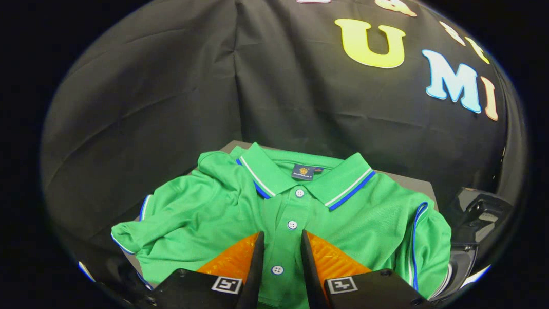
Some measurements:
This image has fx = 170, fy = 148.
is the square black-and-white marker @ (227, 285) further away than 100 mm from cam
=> No.
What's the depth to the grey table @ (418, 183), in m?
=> Around 0.192 m.
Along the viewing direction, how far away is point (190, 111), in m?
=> Around 0.584 m.
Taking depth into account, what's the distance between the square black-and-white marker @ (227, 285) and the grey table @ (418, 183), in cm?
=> Around 29.0 cm.
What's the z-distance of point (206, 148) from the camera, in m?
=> Around 0.683 m.
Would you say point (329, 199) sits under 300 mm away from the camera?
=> Yes.
